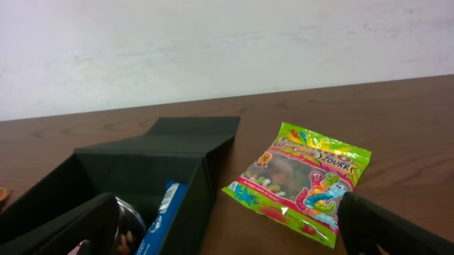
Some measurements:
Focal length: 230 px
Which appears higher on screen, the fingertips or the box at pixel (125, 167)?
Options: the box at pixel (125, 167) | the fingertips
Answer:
the box at pixel (125, 167)
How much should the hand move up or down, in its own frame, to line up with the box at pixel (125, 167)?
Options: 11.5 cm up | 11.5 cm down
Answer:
11.5 cm down
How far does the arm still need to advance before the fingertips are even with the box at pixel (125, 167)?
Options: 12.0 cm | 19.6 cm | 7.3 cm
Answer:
19.6 cm
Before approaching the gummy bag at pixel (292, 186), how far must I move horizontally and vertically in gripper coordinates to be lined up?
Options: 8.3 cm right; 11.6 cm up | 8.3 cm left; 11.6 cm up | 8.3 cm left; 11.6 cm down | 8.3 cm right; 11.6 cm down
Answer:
8.3 cm right; 11.6 cm down
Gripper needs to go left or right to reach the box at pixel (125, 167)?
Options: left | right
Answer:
left
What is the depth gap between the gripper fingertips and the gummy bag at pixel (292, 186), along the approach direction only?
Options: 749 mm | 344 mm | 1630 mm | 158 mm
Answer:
158 mm
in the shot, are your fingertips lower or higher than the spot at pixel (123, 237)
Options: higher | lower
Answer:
higher
